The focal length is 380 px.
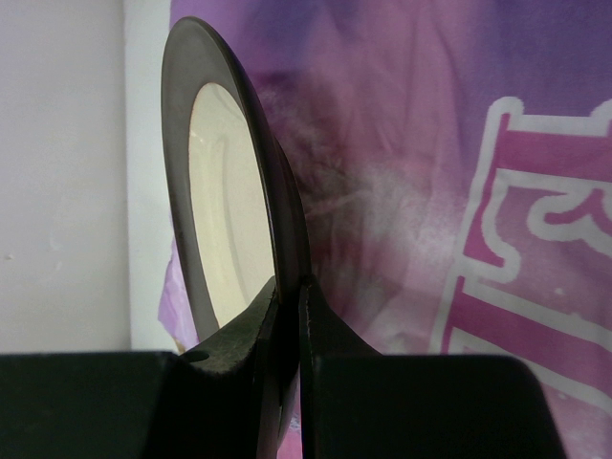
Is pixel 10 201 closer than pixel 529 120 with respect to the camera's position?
No

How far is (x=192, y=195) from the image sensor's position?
0.28m

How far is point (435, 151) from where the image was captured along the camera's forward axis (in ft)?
0.47

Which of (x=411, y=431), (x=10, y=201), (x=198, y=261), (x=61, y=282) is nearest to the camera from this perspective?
(x=411, y=431)

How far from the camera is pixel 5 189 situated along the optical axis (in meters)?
0.57

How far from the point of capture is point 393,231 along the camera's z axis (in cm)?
16.1

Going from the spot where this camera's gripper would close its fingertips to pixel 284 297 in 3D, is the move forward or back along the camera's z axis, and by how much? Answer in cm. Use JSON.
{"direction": "back", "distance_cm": 3.4}

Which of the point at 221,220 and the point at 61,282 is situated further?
the point at 61,282

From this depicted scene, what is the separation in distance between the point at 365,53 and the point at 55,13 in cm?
59.6

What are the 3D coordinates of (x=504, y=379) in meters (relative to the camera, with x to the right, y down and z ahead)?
(0.017, 0.012, 0.032)

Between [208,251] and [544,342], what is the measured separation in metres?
0.22

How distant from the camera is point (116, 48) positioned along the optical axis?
601mm

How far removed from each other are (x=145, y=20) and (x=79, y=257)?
0.41m

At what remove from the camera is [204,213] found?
277mm

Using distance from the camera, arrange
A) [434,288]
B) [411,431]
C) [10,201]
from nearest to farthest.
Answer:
[411,431] → [434,288] → [10,201]

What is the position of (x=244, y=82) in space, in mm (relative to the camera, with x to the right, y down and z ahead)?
(-24, -56, 141)

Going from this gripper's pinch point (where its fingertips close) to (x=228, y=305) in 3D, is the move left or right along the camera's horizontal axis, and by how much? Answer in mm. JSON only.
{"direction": "left", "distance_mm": 51}

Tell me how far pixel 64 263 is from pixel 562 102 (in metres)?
0.74

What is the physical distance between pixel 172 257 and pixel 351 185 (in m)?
0.31

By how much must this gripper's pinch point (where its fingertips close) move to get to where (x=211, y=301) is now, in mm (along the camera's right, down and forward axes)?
(-67, 33, 136)

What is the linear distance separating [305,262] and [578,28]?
11.0 cm

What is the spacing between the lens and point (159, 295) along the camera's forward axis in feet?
1.76

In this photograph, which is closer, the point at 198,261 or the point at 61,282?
the point at 198,261

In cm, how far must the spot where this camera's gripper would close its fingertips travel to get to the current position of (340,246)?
4.7

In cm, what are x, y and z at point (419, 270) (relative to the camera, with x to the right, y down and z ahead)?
(4.5, 1.5, 15.2)

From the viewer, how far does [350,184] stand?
18.1 cm

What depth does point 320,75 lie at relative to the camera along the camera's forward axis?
0.19m
